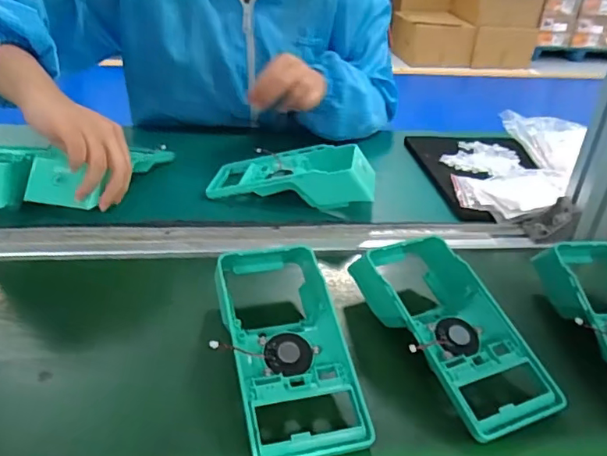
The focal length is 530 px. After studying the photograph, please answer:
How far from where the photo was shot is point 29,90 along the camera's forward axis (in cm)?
52.0

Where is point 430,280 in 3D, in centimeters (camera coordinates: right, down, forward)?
(11.7, 4.9, 49.3)

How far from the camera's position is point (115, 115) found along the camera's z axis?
0.878m

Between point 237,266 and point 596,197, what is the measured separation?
378 millimetres

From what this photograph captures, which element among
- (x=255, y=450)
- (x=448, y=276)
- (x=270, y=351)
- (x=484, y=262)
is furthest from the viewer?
(x=484, y=262)

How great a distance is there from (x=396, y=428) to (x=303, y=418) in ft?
0.211

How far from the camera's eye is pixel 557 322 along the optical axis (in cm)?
47.4

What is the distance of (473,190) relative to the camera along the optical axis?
2.065ft

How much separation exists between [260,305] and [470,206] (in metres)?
0.283

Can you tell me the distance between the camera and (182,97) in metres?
0.762

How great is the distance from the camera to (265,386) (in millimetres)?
362

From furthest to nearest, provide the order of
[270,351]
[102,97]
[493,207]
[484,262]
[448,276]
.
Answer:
[102,97] > [493,207] > [484,262] > [448,276] > [270,351]

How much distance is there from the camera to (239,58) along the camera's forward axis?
0.732m

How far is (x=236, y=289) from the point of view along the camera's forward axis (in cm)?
46.5

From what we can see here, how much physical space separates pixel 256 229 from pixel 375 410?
0.253 metres

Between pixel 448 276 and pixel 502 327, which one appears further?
pixel 448 276

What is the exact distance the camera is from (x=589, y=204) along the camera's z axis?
21.99 inches

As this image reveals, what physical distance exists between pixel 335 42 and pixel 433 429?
1.886 ft

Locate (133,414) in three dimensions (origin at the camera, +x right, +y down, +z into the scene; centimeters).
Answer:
(-11.8, 12.9, 37.0)

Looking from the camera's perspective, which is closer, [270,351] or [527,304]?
[270,351]

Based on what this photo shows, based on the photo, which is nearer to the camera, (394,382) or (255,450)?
(255,450)

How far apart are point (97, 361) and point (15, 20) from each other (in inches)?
14.09

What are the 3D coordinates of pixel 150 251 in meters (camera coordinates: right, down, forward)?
(-0.146, 0.023, 0.509)
